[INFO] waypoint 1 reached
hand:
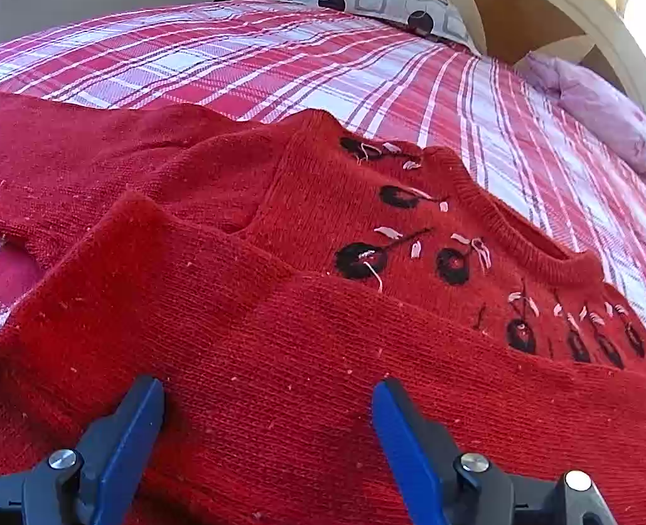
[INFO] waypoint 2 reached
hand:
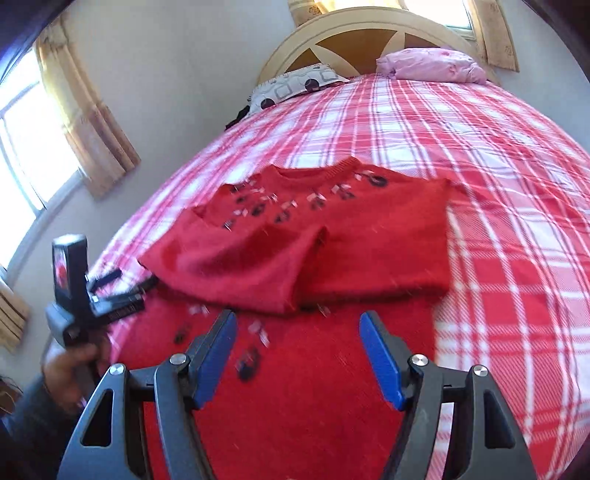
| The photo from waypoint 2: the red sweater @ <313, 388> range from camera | 13.6 cm |
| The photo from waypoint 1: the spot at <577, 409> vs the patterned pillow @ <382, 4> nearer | the spot at <577, 409> |
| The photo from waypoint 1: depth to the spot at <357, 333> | 13.7 cm |
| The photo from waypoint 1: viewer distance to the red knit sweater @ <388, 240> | 19.2 cm |
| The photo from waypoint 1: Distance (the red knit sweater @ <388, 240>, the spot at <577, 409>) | 13.1 cm |
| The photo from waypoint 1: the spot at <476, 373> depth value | 14.4 cm |
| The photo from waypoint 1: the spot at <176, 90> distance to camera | 28.1 cm |
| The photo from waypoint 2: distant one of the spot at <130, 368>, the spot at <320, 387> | the spot at <130, 368> |
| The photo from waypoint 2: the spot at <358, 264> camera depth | 18.1 cm |
